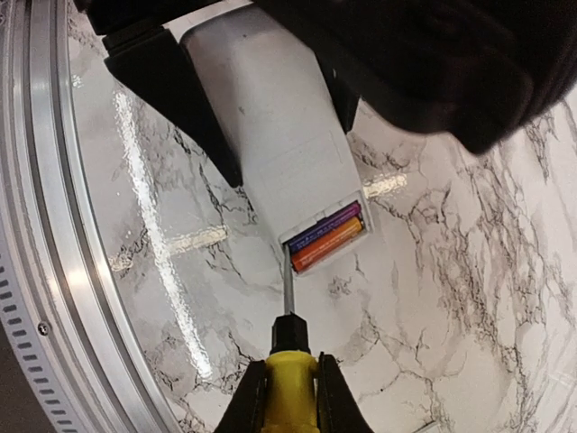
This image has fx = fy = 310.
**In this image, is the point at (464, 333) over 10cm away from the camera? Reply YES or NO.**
YES

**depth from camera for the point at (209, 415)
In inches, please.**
7.7in

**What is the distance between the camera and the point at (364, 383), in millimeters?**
210mm

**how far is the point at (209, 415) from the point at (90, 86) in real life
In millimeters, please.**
257mm

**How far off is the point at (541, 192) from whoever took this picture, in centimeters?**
22.8cm

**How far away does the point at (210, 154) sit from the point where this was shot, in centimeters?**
11.1cm

